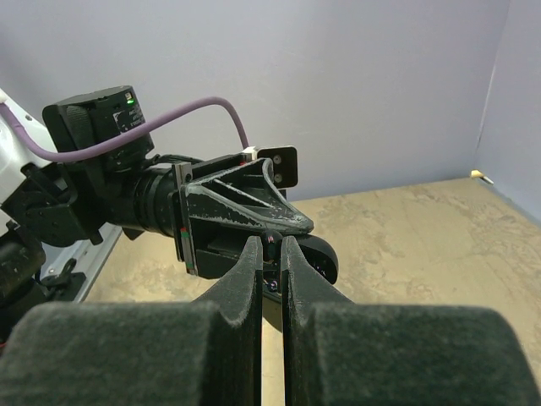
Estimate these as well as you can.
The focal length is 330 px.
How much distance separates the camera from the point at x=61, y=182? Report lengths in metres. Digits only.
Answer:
0.284
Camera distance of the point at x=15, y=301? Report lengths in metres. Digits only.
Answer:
0.396
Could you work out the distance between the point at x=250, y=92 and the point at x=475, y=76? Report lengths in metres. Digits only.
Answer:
0.421
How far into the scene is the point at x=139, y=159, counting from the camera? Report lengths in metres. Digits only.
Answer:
0.266
